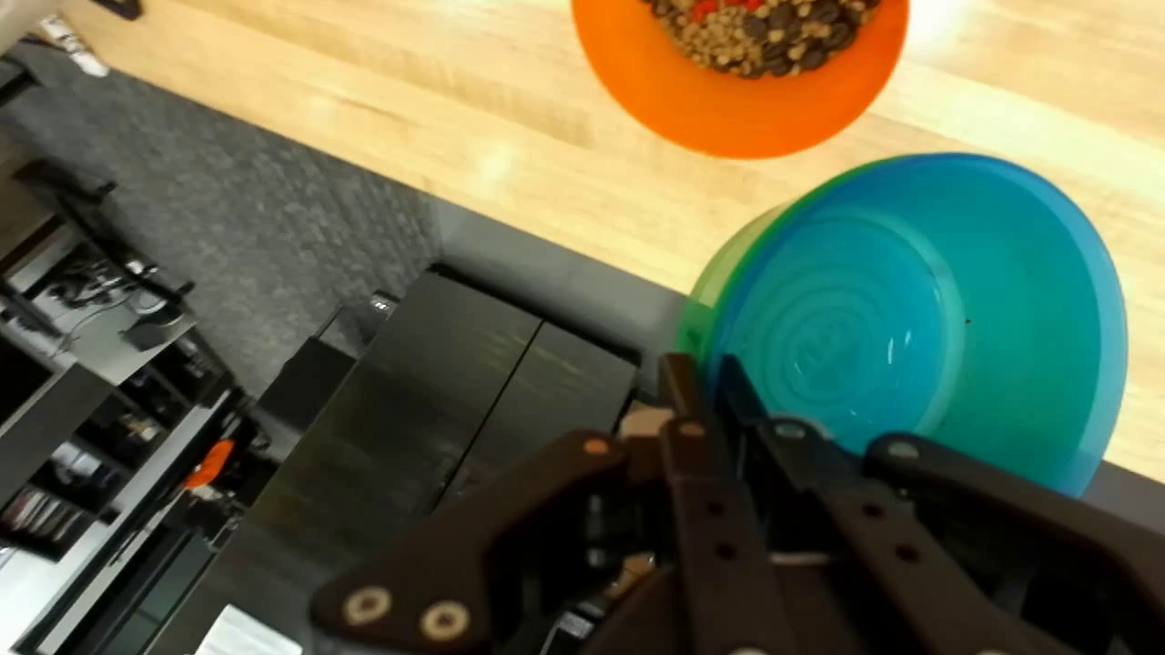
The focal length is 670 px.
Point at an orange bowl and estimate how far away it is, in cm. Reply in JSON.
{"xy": [729, 119], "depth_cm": 28.0}
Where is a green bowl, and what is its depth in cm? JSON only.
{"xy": [911, 319], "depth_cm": 20.2}
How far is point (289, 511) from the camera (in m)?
1.996
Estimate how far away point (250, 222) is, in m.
2.711
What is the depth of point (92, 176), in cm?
306.2
